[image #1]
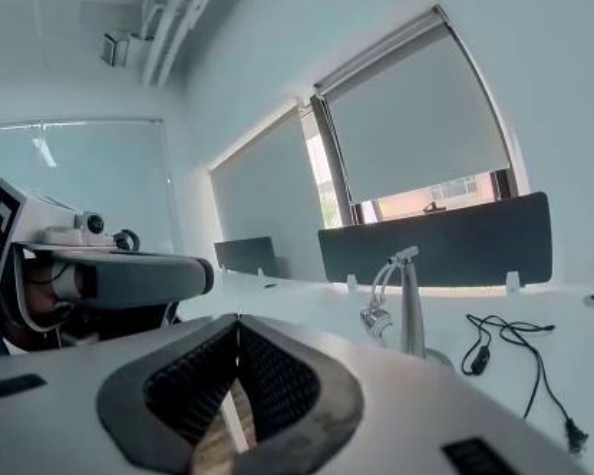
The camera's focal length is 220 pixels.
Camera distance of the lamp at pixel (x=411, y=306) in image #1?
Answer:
Relative to the camera, the lamp at pixel (x=411, y=306) in image #1 sits at a depth of 34.6 cm.
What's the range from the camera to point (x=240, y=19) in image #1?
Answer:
The camera sees point (x=240, y=19) in image #1 at a depth of 107.1 cm.
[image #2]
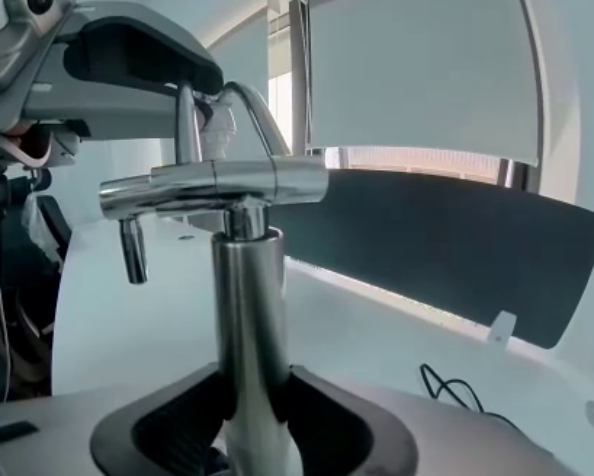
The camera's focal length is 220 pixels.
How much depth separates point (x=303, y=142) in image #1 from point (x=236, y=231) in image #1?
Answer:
Taking point (x=303, y=142) in image #1 as the reference, point (x=236, y=231) in image #1 is farther away by 65.8 cm.
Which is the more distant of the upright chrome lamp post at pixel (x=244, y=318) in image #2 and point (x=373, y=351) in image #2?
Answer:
Comparing the upright chrome lamp post at pixel (x=244, y=318) in image #2 with point (x=373, y=351) in image #2, the object at greater depth is point (x=373, y=351) in image #2.
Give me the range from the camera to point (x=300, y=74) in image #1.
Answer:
Along the camera's viewing axis, point (x=300, y=74) in image #1 is 94.0 cm out.
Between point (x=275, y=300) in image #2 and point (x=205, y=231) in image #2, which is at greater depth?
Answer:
Of point (x=275, y=300) in image #2 and point (x=205, y=231) in image #2, the more distant from the viewpoint is point (x=205, y=231) in image #2.
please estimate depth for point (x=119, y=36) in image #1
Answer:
Relative to the camera, point (x=119, y=36) in image #1 sits at a depth of 106.1 cm.
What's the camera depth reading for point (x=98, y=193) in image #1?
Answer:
The distance from the camera to point (x=98, y=193) in image #1 is 133.2 cm.
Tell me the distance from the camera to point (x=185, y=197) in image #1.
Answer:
The picture puts point (x=185, y=197) in image #1 at a depth of 187.6 cm.
